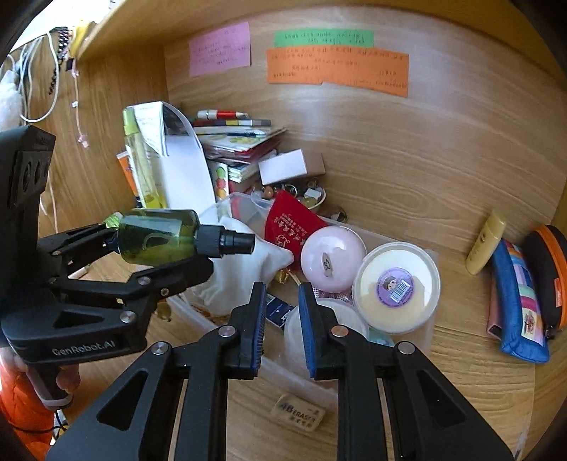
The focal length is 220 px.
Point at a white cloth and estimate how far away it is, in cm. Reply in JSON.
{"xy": [227, 290], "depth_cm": 19.8}
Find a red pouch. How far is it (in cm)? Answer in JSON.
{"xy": [290, 223], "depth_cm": 23.3}
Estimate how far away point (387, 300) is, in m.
0.139
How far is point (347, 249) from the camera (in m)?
0.174
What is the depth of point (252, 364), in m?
0.065
